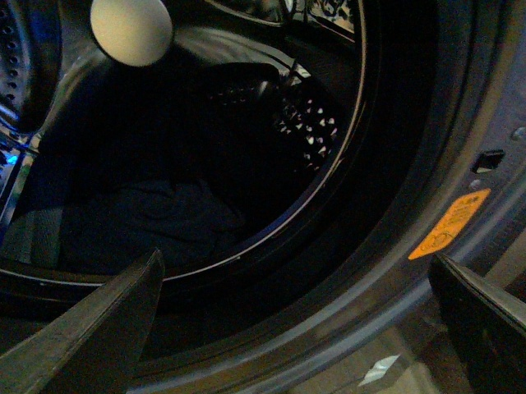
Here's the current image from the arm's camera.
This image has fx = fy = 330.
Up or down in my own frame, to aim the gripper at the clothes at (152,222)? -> down
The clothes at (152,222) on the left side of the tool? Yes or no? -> yes
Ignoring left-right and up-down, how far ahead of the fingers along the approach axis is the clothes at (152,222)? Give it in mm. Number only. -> 226
